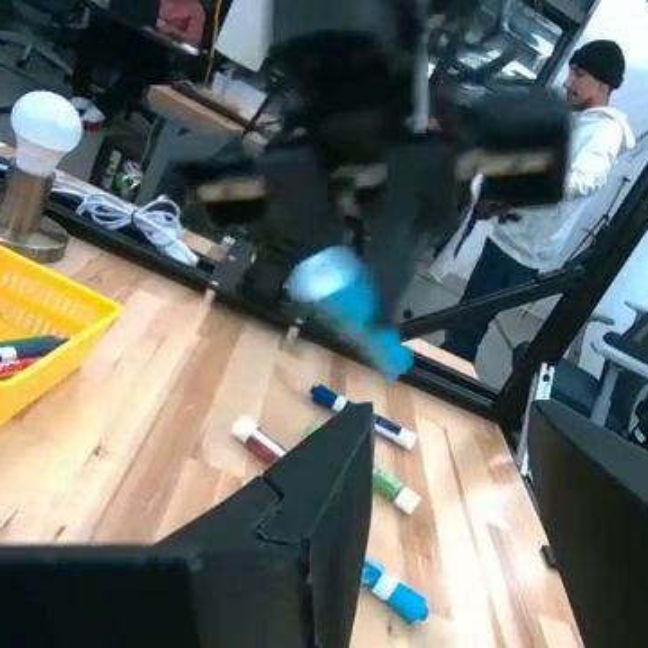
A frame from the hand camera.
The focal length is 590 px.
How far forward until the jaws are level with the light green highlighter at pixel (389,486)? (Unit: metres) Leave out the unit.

0.342

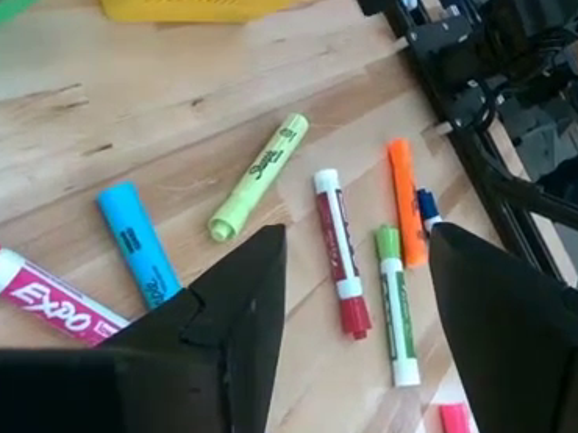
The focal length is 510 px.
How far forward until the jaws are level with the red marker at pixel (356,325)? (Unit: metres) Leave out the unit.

0.189

